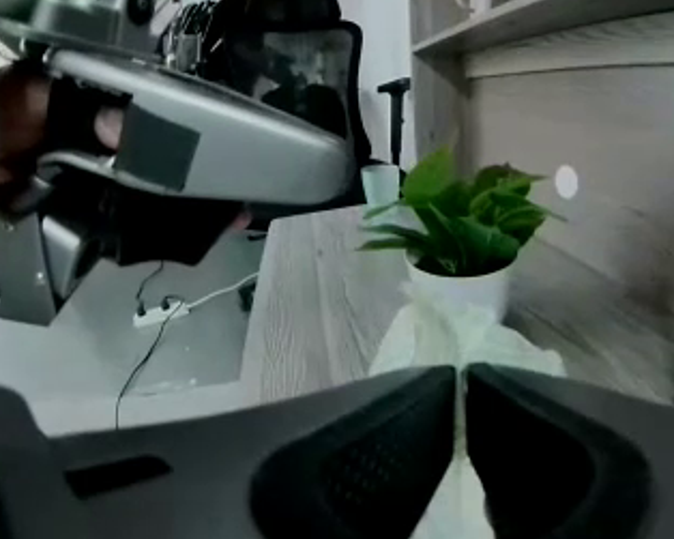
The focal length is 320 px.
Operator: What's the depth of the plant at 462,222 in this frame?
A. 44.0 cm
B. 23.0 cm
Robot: B
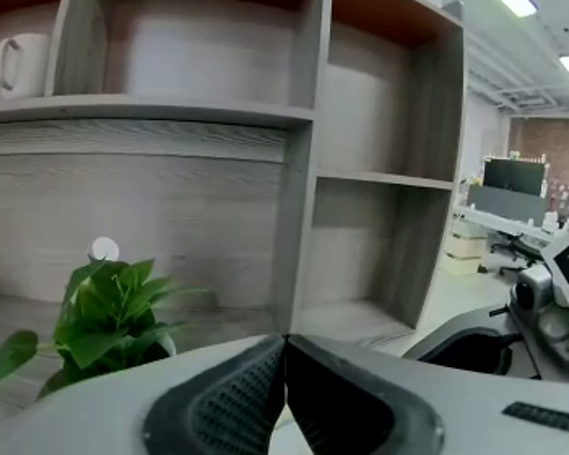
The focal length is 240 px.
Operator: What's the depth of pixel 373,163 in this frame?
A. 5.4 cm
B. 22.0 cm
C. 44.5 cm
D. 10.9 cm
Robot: C
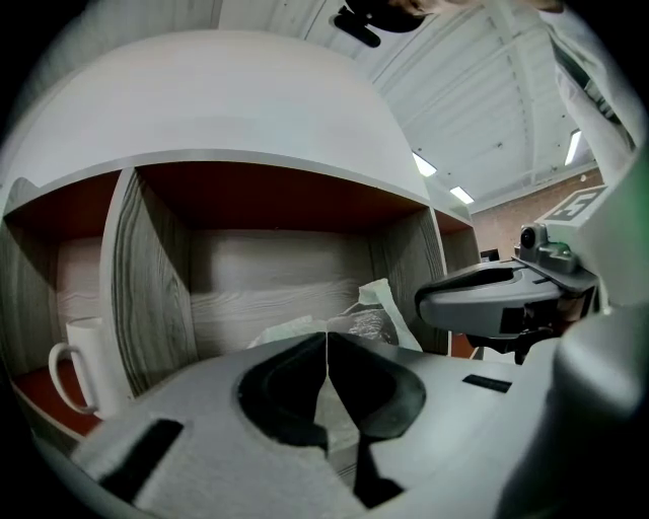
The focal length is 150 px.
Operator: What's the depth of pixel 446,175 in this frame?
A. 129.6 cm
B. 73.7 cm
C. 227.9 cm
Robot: C
